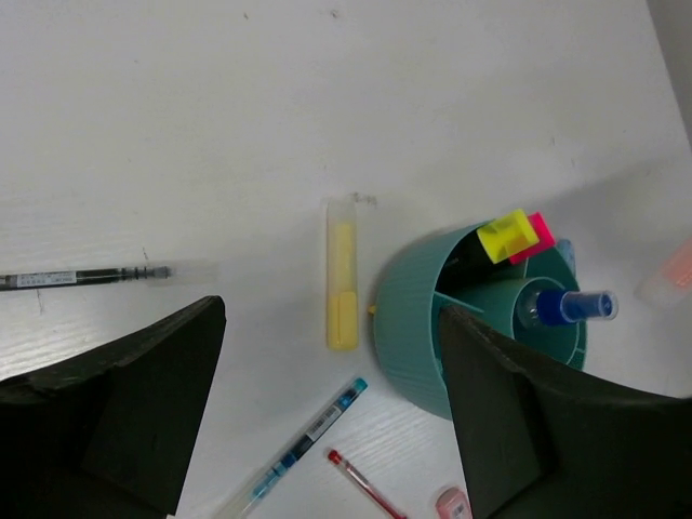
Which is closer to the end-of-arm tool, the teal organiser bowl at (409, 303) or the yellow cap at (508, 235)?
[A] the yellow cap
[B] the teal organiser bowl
[B] the teal organiser bowl
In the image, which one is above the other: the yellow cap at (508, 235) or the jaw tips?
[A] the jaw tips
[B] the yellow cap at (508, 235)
[B] the yellow cap at (508, 235)
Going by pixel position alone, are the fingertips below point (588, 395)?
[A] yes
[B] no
[B] no
